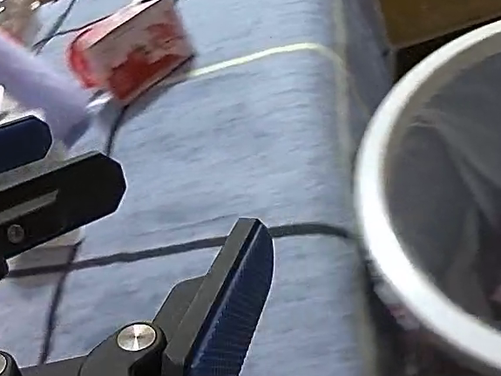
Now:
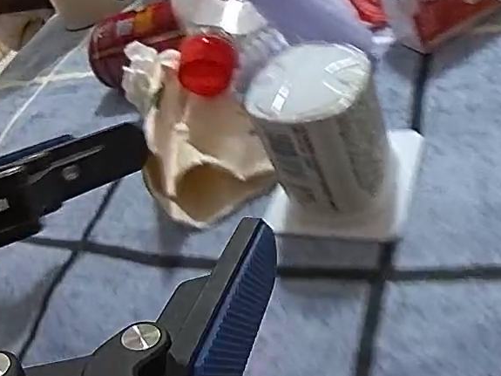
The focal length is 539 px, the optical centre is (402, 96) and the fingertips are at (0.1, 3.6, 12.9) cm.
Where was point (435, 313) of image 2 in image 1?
[90, 287]
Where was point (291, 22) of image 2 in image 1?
[26, 97]
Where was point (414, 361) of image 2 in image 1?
[76, 319]
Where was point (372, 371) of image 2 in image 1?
[55, 329]
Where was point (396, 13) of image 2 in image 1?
[102, 78]
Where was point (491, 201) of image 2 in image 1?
[137, 209]
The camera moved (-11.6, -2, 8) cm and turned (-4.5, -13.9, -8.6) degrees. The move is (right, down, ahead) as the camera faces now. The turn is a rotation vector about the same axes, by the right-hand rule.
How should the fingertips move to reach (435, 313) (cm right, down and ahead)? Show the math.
In image 1: (90, 287)
Lens distortion: too large to triangulate
Estimated depth: about 17.4 cm
Right of the camera: about 1.1 cm
Down from the camera: about 7.4 cm
From the fingertips = (right, down, depth) - fingertips = (1.1, 7.4, 17.4) - (0.1, 3.6, 12.9) = (1.0, 3.8, 4.5) cm
Between the fingers? no
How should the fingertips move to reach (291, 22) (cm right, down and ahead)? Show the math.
In image 1: (26, 97)
Lens distortion: too large to triangulate
Estimated depth: about 27.0 cm
Right of the camera: about -5.7 cm
Down from the camera: about -3.8 cm
From the fingertips = (right, down, depth) - fingertips = (-5.7, -3.8, 27.0) - (0.1, 3.6, 12.9) = (-5.8, -7.4, 14.1) cm
Between the fingers? no
